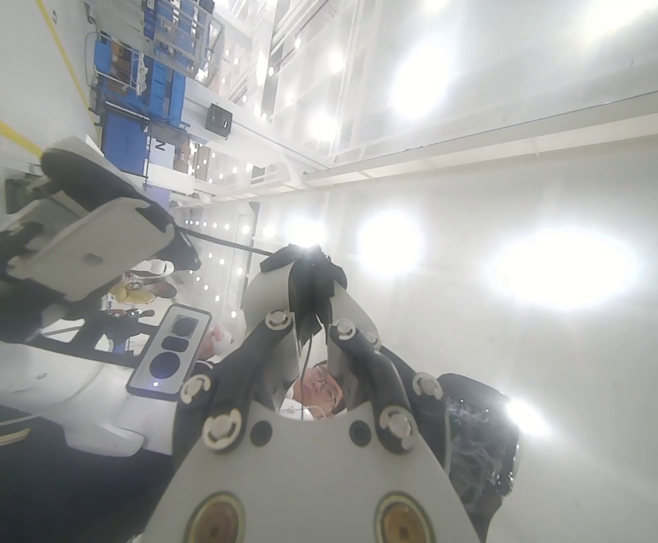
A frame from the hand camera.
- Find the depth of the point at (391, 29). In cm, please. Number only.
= 403.2
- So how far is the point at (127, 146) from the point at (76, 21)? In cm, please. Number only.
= 159.3
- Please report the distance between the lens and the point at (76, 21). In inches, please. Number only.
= 114.6
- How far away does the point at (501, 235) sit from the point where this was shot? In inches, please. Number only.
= 130.3
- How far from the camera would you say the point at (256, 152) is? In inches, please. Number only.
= 206.0
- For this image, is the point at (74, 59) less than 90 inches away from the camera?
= No.
